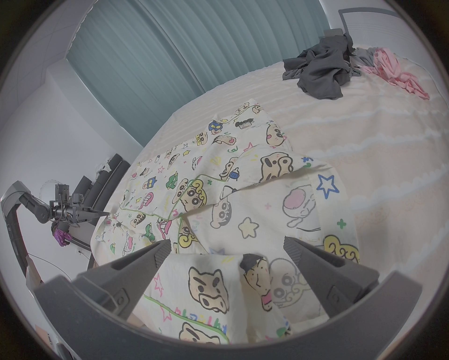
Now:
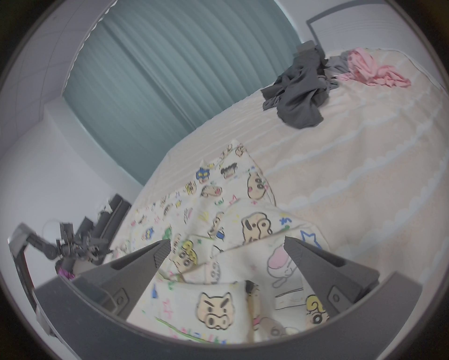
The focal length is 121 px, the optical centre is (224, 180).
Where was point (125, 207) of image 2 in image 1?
[124, 166]
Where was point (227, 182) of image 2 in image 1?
[244, 131]
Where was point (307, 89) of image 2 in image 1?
[332, 66]
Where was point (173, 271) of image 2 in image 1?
[179, 210]
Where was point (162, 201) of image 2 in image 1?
[167, 153]
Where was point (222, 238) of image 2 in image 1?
[236, 178]
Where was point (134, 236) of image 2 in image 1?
[134, 187]
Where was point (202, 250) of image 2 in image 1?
[212, 191]
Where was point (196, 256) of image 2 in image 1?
[206, 196]
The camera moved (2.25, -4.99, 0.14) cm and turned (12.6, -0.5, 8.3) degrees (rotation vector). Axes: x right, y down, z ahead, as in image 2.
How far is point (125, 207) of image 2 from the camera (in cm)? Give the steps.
In image 1: (124, 166)
Lens distortion: too large to triangulate
Depth by eye ≈ 170.5 cm
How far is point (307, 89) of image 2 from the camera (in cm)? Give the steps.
In image 1: (332, 66)
Lens distortion: too large to triangulate
Depth by eye ≈ 20.1 cm
